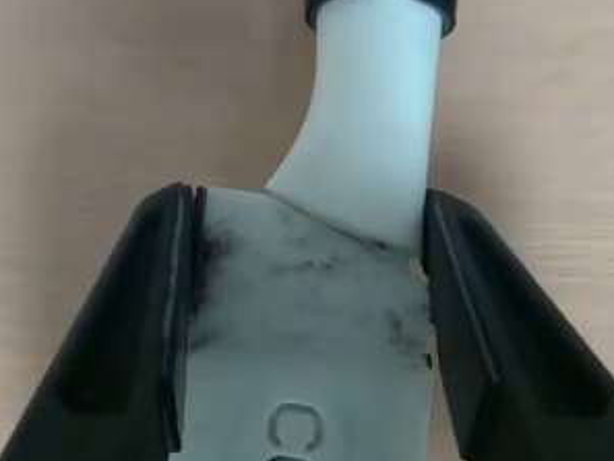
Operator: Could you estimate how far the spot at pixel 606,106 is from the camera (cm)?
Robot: 19.4 cm
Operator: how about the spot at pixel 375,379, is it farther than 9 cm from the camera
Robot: Yes
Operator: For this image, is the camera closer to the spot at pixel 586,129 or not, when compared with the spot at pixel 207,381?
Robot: No
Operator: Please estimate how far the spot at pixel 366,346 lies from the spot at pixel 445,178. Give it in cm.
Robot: 7.5 cm
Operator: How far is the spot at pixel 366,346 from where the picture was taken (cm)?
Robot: 12.3 cm
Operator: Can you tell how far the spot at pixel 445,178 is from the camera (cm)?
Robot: 18.5 cm
